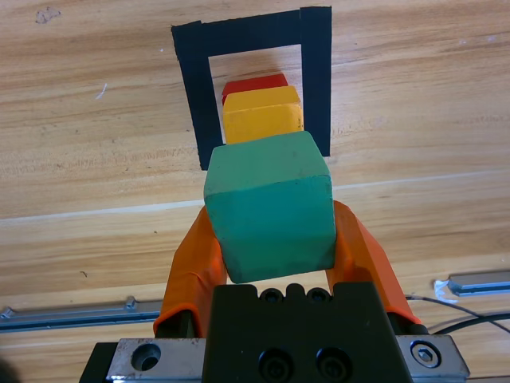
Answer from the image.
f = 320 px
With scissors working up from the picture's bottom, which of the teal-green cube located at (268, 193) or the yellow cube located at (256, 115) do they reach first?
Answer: the teal-green cube
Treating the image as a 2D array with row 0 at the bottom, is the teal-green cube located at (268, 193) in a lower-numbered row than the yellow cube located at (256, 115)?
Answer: yes
